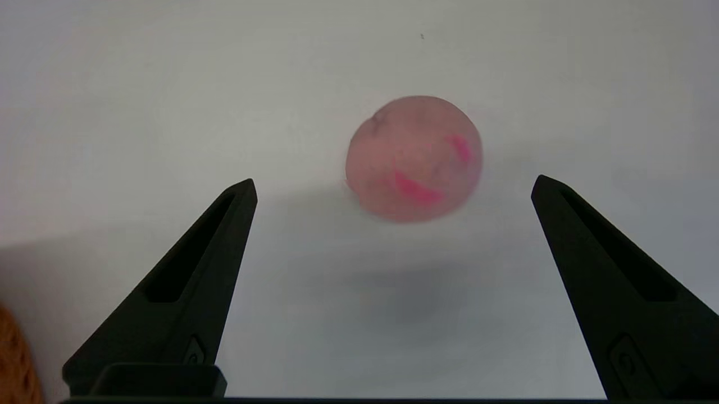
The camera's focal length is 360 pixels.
depth from camera for the surface at (665, 201) -> 22.2 cm
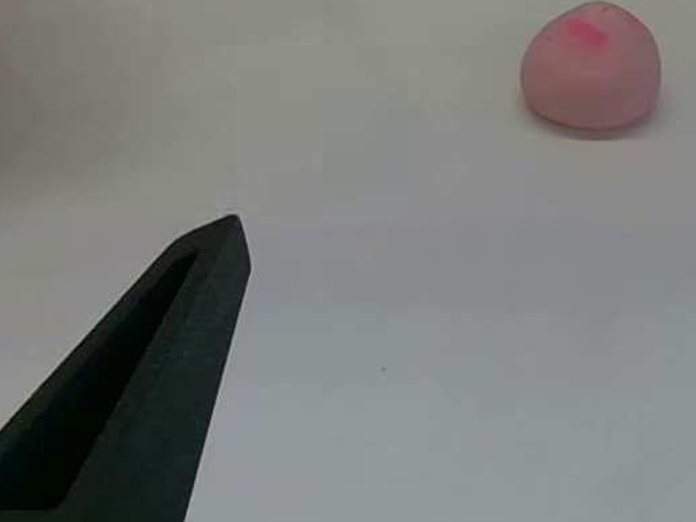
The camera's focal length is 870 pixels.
depth from camera for the surface at (47, 35) -> 48.8 cm
